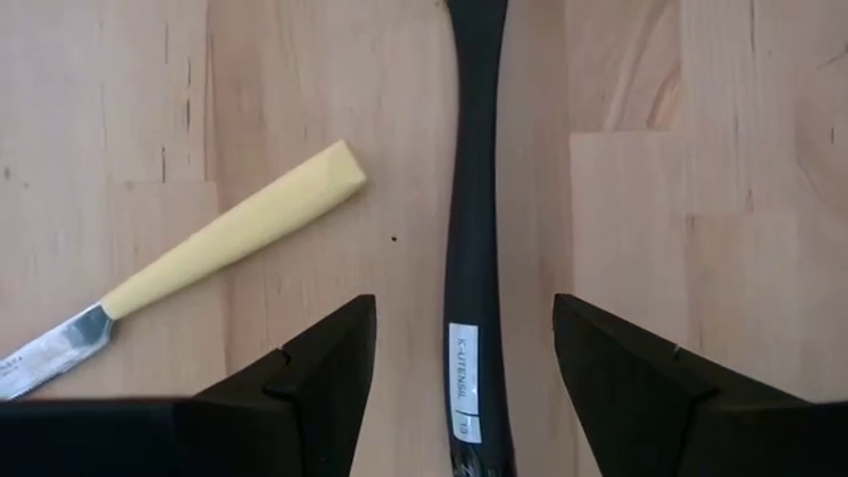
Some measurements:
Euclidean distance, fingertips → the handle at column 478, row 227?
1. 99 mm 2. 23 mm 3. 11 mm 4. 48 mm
4. 48 mm
